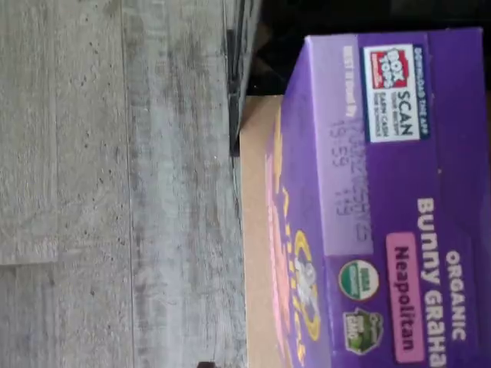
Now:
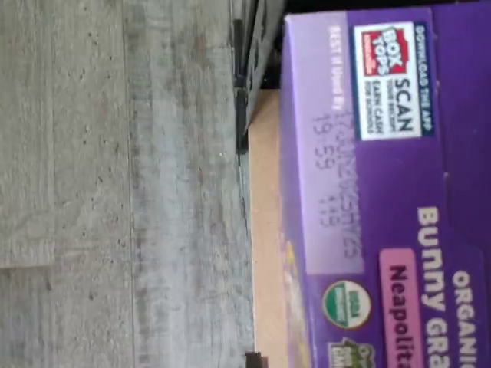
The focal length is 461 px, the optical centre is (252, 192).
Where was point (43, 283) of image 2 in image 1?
[47, 279]
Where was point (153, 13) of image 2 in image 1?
[151, 23]
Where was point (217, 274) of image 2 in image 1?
[212, 270]
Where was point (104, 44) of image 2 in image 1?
[105, 53]
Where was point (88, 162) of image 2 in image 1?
[89, 165]
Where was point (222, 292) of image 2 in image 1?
[216, 288]
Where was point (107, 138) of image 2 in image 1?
[107, 142]
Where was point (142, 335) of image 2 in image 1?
[141, 328]
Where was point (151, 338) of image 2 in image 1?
[150, 331]
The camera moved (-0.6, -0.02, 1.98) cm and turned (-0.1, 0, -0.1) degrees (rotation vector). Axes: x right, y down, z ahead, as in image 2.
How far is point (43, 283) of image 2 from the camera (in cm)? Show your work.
Match in image 1: (47, 279)
Lens distortion: small
Without the rotation = (47, 279) rotated by (0.1, 0, 0.1) degrees = (47, 278)
Shift in y = 278 − 283 = -5 px, too small to triangulate
Estimated depth ≈ 35.2 cm
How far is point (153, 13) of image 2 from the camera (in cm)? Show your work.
Match in image 1: (151, 23)
Lens distortion: small
Without the rotation = (151, 23) rotated by (0.1, 0, 0.1) degrees = (151, 22)
Shift in y = 22 − 13 = 9 px, too small to triangulate
Estimated depth ≈ 37.4 cm
